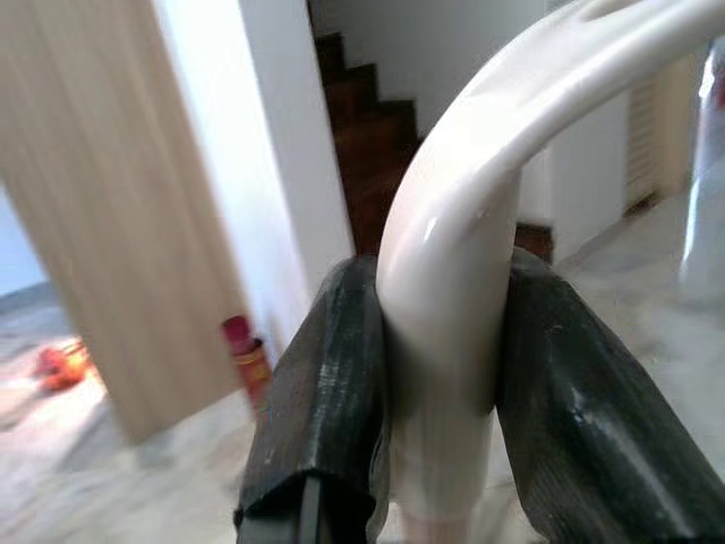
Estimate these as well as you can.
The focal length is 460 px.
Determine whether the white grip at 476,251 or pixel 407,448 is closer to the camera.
white grip at 476,251
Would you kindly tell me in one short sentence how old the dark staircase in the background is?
I'm sorry, but I can't tell the staircase's age from this photo.
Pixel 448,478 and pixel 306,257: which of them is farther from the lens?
pixel 306,257
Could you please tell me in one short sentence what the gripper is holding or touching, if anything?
The gripper is holding a smooth, curved white object that looks like a handle.
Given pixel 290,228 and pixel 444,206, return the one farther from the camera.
pixel 290,228
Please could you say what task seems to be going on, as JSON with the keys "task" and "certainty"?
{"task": "gripping or moving an item by its curved white part", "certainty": "low"}
